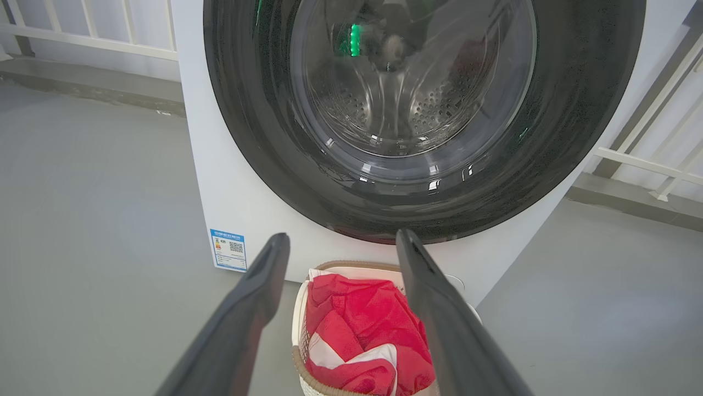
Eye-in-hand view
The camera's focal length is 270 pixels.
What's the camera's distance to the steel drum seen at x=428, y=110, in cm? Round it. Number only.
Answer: 36
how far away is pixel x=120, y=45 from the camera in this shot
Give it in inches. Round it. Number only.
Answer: 39
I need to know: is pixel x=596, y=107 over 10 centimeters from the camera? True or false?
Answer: True
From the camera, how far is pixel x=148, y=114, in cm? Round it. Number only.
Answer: 104
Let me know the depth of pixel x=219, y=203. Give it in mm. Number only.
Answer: 446
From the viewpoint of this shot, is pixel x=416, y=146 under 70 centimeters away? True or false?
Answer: True
